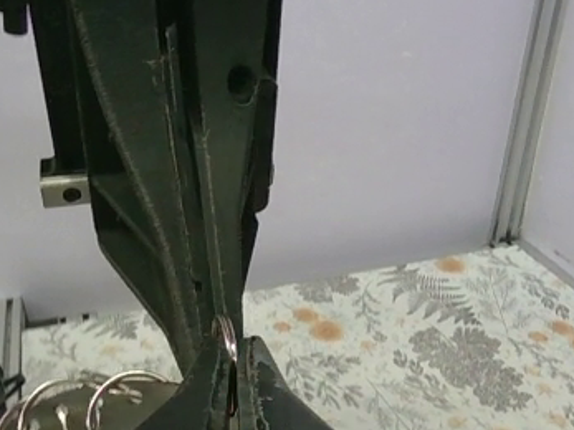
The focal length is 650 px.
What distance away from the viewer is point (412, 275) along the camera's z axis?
0.895 meters

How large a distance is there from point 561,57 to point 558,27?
0.125ft

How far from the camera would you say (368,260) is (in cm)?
99.1

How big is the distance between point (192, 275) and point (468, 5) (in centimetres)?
79.0

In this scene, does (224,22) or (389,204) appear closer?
(224,22)

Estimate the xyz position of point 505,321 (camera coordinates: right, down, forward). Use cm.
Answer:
(26.6, 13.2, 80.4)

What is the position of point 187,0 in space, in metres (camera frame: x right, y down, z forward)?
(-0.025, -0.053, 0.163)

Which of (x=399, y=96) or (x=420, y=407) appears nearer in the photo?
(x=420, y=407)

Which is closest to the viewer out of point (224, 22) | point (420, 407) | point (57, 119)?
point (224, 22)

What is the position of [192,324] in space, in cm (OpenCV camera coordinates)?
(-2.4, 2.8, 16.0)

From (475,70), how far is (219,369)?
33.79 inches

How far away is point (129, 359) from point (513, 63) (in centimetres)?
64.1

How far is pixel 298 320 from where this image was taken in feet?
2.622

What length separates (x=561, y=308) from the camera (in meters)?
0.832

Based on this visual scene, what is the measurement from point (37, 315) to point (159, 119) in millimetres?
775

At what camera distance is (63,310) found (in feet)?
2.839

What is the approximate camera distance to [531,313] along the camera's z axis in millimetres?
820

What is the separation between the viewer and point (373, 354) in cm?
74.2

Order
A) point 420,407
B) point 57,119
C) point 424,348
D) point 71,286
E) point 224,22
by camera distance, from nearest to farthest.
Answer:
point 224,22 → point 57,119 → point 420,407 → point 424,348 → point 71,286

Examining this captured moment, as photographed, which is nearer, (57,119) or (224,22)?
(224,22)

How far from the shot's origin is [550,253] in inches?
37.51

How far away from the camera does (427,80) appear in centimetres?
88.7

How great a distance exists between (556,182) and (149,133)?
34.28 inches
